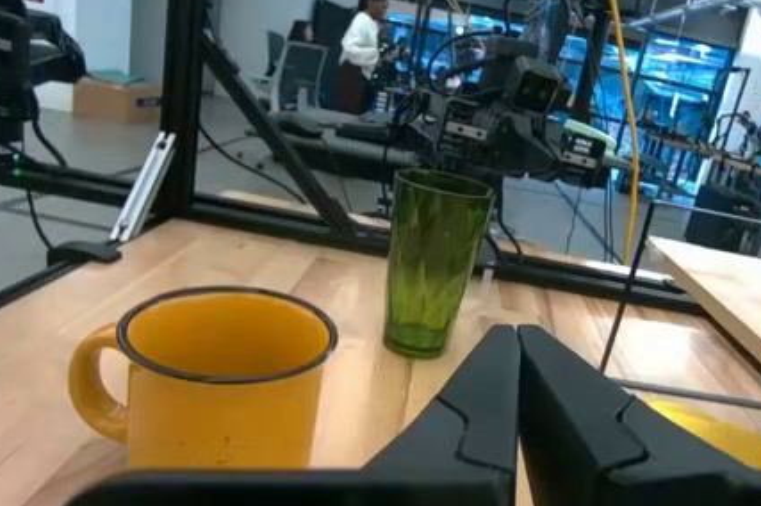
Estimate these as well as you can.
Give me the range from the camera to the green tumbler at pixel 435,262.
around 49.9 cm
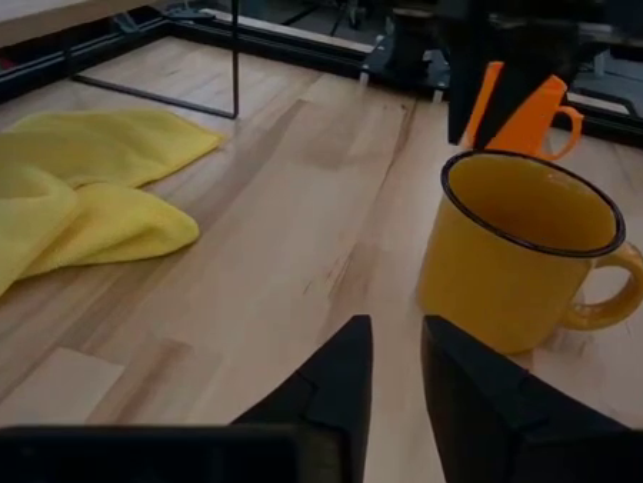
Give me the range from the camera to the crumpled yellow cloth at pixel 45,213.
around 27.9 cm
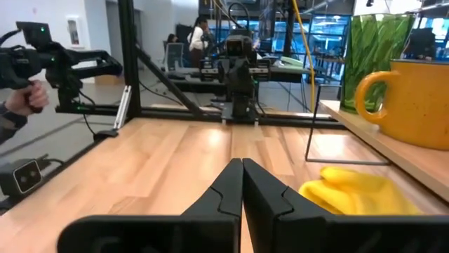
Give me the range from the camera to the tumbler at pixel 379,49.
around 34.9 cm
